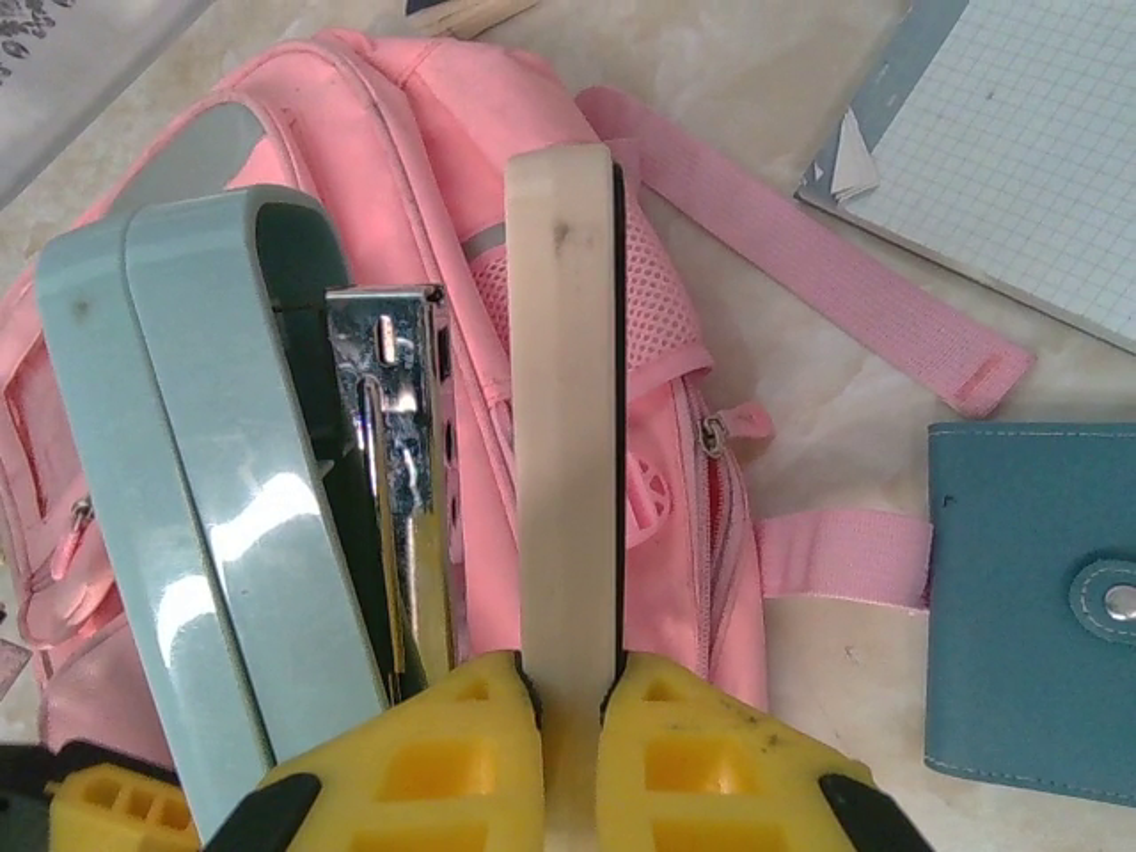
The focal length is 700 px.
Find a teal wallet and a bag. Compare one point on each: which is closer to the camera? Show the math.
Teal wallet: pixel (1032, 661), depth ≈ 19.6 cm
Bag: pixel (400, 132), depth ≈ 25.5 cm
Comparison: 19.6 < 25.5
Answer: teal wallet
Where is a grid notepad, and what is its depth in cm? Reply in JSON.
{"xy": [1007, 151], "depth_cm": 22.8}
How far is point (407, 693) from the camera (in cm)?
9.3
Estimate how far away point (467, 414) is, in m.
0.247
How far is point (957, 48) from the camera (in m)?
0.239
